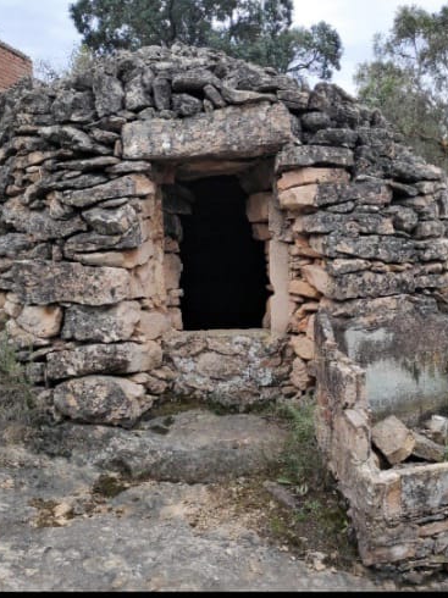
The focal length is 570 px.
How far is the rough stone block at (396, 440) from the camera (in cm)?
372.9
